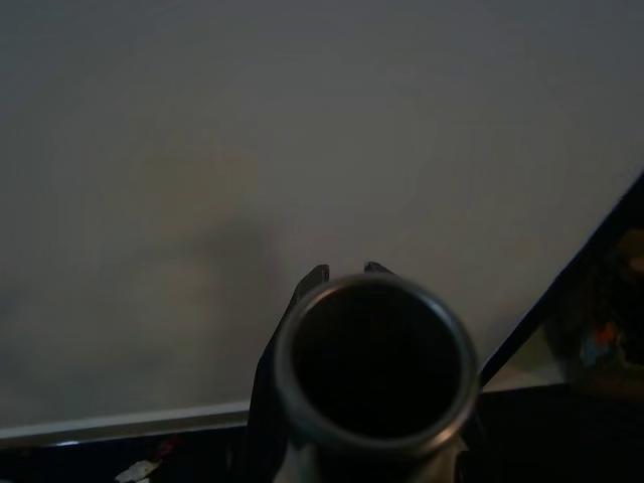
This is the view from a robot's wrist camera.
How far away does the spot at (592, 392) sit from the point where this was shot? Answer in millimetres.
884 millimetres
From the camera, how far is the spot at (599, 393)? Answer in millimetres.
873 millimetres
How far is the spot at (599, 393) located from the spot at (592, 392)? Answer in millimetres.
14 millimetres
